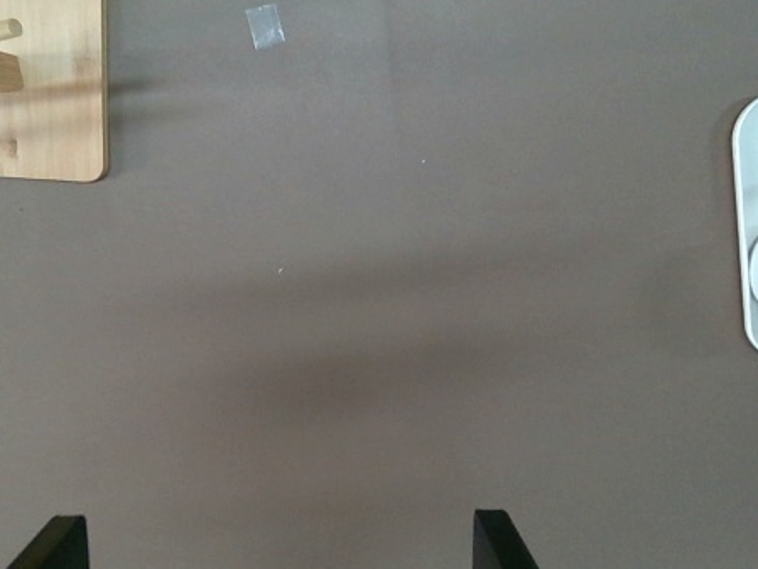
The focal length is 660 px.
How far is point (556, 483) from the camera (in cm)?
57.5
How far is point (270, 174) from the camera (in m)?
0.528
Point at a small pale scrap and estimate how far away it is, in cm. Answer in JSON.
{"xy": [267, 26], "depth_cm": 50.4}
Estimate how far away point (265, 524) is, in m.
0.594
